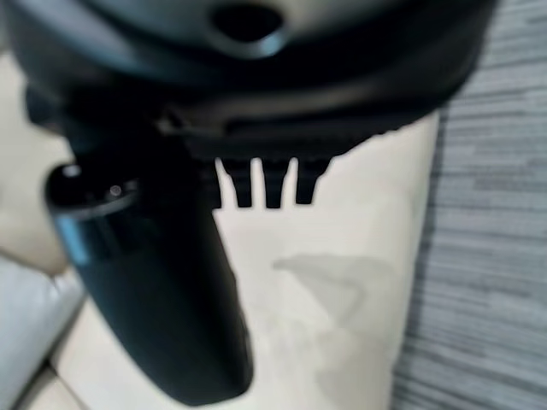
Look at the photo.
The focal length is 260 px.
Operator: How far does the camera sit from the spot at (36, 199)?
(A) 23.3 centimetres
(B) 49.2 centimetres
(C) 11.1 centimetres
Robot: B
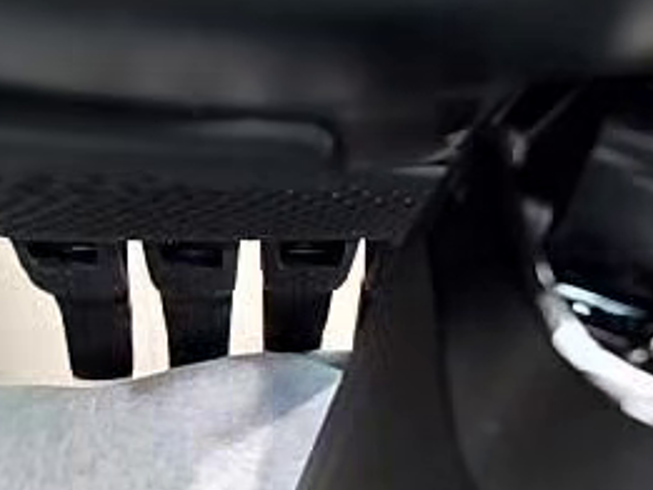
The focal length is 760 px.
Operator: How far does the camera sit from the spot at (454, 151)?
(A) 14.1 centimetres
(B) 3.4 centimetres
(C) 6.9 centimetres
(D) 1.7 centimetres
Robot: C
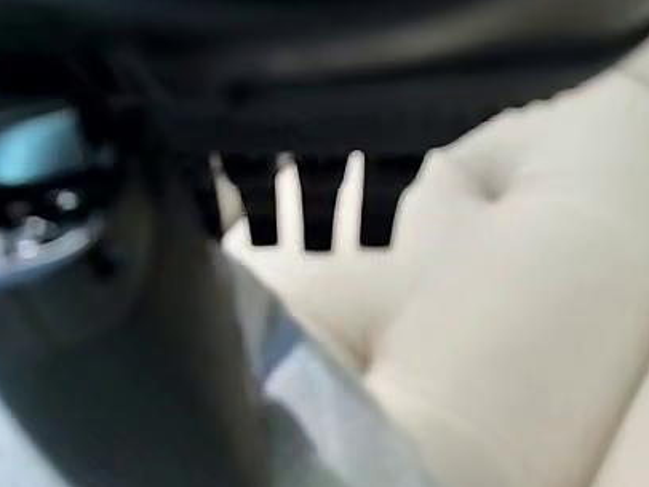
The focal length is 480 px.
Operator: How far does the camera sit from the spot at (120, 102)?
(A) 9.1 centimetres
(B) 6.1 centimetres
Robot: B
